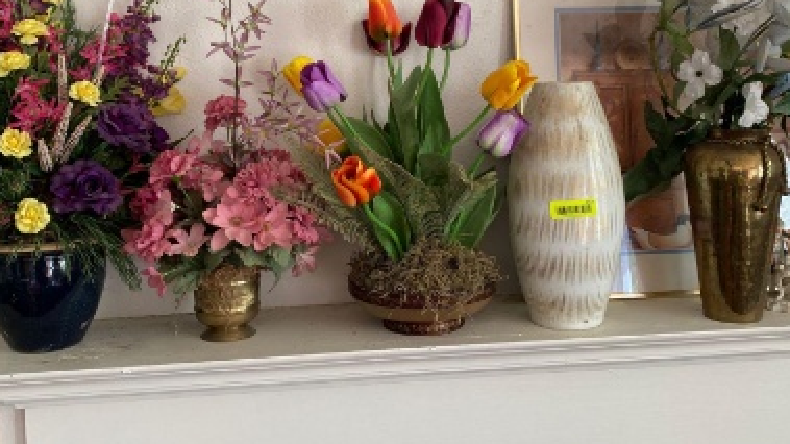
- point (269,61) distance from viewpoint: 1.5 meters
- real distance the brass footed vase at pixel (734,219) to point (411,278): 0.4 meters
- the blue ceramic vase at pixel (40,297) depth value: 1.3 meters
- the white ribbed ceramic vase at pixel (565,207) z-depth: 1.3 meters
- true distance the blue ceramic vase at pixel (40,297) to the framed picture at pixel (628,78): 0.8 meters
- the framed picture distance to camera: 1.5 meters
